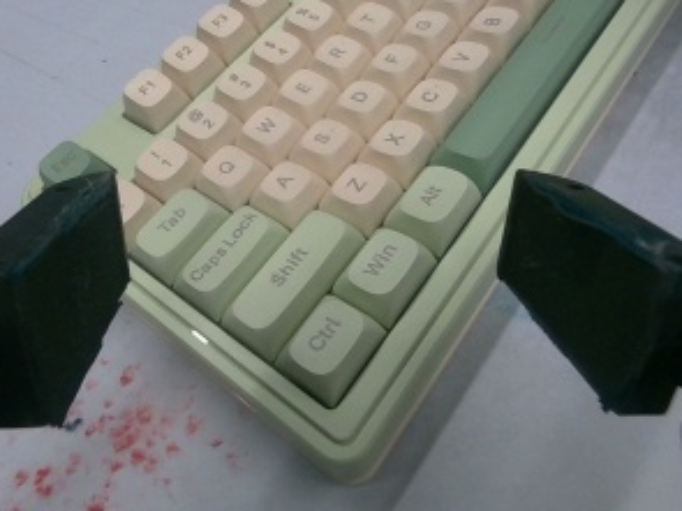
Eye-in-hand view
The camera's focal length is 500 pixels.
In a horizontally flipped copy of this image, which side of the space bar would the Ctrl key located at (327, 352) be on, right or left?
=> Right.
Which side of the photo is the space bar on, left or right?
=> Right.
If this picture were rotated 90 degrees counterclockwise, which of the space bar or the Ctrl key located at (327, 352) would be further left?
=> The space bar.
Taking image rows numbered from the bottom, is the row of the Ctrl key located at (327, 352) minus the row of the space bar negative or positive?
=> Negative.
